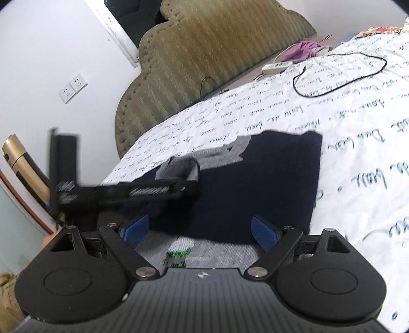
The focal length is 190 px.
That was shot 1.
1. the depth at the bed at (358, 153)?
159mm
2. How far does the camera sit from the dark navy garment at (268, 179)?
199mm
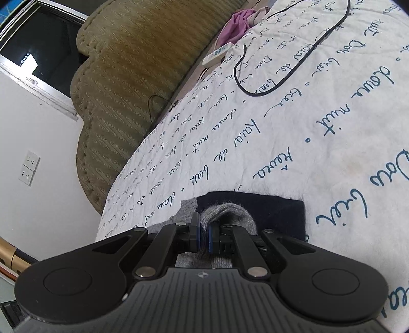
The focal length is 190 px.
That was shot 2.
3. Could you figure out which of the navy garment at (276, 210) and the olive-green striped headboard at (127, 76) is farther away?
the olive-green striped headboard
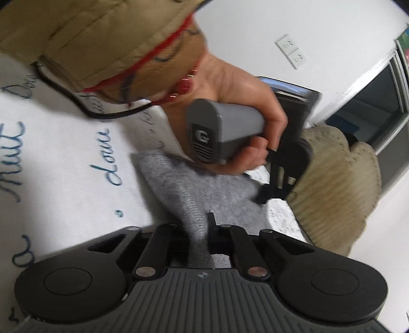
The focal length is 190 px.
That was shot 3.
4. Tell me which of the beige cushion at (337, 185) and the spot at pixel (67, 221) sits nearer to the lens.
the spot at pixel (67, 221)
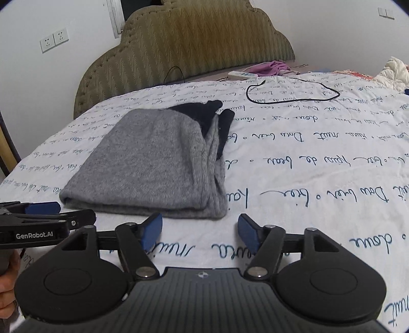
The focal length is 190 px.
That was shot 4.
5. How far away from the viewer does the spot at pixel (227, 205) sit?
181mm
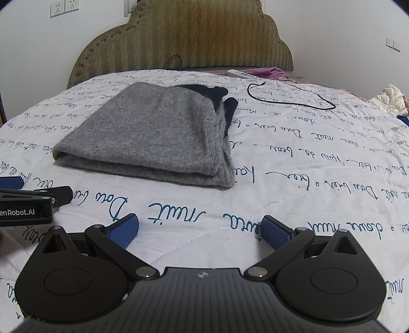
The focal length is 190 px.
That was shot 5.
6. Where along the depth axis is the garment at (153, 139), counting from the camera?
206mm
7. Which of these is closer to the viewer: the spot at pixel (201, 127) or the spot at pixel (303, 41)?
the spot at pixel (201, 127)
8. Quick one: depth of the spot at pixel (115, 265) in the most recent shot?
56mm
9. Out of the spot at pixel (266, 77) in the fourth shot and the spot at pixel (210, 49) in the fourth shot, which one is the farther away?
the spot at pixel (210, 49) in the fourth shot
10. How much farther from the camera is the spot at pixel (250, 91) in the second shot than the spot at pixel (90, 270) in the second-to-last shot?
202mm
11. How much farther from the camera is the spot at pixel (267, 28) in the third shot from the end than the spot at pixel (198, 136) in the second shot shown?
366mm
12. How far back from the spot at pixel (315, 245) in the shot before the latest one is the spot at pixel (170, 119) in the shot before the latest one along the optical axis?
199mm
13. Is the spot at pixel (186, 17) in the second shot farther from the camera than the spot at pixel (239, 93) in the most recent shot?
yes
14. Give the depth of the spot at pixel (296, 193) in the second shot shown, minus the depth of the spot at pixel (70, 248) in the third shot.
57mm
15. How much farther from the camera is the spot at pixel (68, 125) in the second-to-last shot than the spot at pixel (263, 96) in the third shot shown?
455mm
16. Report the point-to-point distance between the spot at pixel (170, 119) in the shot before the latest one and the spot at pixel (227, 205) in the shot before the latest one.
163mm
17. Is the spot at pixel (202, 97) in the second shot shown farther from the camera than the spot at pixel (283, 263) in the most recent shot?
yes
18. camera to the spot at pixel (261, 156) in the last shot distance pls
220mm
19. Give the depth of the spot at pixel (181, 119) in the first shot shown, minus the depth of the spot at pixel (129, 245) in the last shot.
577mm
